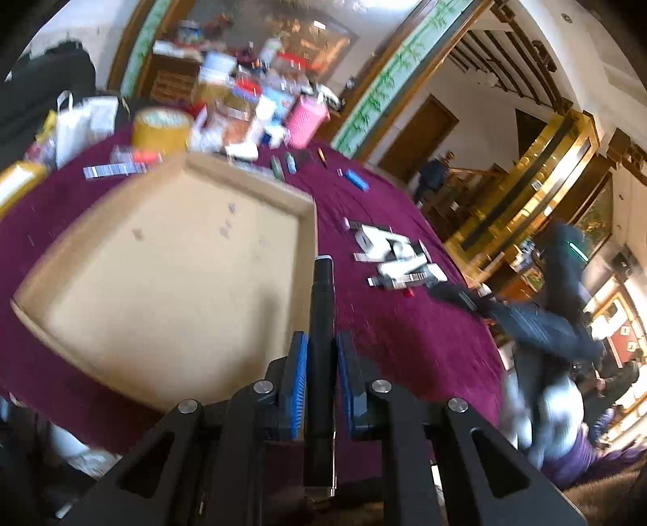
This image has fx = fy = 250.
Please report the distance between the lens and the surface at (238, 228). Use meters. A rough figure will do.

About 0.28 meters

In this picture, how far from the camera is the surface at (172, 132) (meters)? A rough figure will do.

About 0.29 meters

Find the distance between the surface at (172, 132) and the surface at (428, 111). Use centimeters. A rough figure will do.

About 531 centimeters

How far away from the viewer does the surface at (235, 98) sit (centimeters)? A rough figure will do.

About 34 centimeters

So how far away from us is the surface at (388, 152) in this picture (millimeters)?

About 4597 millimeters

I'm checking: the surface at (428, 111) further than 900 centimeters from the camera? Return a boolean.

False

